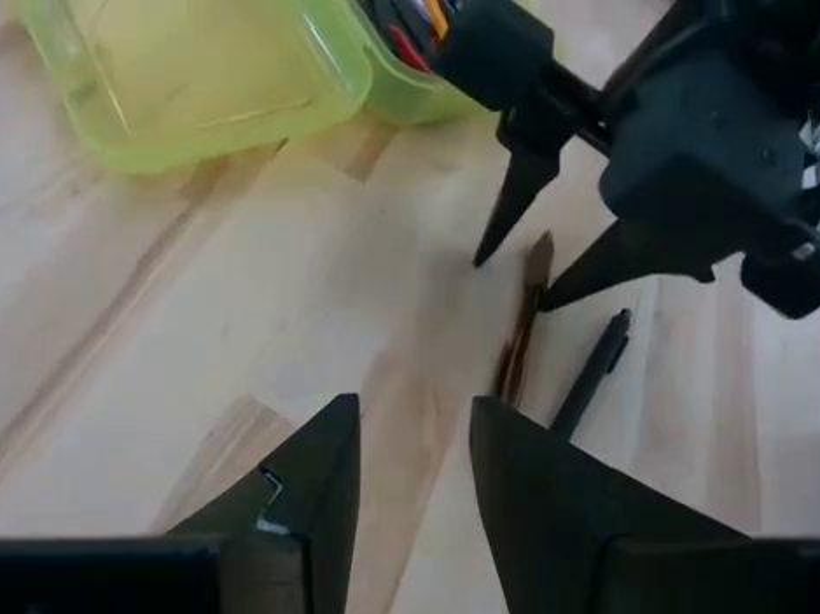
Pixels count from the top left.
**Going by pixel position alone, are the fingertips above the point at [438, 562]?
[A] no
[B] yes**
[B]

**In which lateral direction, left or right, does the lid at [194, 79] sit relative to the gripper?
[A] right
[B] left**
[B]

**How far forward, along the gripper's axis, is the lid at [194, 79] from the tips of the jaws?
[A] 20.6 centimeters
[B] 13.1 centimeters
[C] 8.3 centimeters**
[A]

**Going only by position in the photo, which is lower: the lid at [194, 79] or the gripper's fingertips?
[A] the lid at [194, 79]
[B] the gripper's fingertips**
[B]

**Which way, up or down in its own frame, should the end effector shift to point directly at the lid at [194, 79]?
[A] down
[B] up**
[B]

